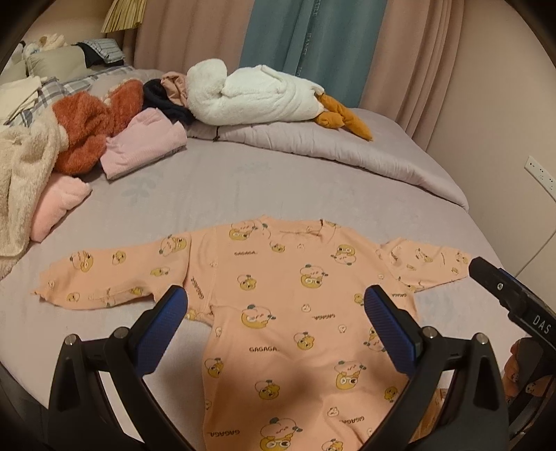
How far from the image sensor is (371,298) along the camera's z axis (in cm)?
10.0

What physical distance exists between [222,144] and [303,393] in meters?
0.62

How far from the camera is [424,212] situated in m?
0.53

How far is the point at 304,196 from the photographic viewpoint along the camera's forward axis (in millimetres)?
461

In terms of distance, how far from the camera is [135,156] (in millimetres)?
388

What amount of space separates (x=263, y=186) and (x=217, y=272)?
9.42 inches

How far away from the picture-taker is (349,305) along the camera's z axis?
274 mm

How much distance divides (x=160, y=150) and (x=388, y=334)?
1.804 feet

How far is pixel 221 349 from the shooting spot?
195 millimetres

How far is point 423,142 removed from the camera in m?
1.25

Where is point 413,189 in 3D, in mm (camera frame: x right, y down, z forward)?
(471, -133, 632)

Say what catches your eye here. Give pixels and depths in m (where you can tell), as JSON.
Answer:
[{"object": "lilac bed sheet", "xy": [226, 187], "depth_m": 0.428}, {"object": "rolled quilt", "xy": [330, 153], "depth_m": 0.600}, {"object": "rust fuzzy garment", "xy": [87, 128]}, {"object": "wall", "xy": [504, 104]}, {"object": "white plush goose", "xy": [257, 97], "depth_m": 0.524}, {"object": "cream fleece", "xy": [21, 180]}]

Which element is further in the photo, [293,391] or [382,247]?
[382,247]

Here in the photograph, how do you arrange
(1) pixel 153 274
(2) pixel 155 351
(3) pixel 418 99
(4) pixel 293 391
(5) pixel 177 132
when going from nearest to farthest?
(2) pixel 155 351 → (4) pixel 293 391 → (1) pixel 153 274 → (5) pixel 177 132 → (3) pixel 418 99

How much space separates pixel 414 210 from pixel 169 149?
2.252 ft

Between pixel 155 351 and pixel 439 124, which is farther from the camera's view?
pixel 439 124

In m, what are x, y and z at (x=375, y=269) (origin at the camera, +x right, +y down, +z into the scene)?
(0.160, 0.069, 0.325)

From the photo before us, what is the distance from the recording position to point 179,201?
14.55 inches
